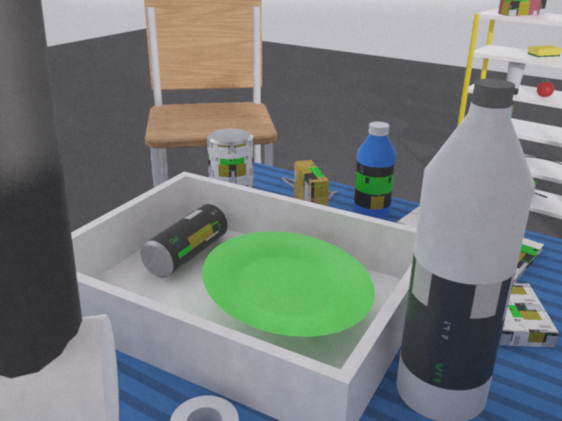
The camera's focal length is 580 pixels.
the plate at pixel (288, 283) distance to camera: 67.5 cm
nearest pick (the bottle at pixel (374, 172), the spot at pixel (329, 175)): the bottle at pixel (374, 172)
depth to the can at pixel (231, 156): 91.9 cm
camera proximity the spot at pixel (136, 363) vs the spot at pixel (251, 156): the spot at pixel (136, 363)
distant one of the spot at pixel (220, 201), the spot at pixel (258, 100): the spot at pixel (258, 100)
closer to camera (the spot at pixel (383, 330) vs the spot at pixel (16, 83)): the spot at pixel (16, 83)
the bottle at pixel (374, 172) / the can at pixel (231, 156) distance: 22.6 cm
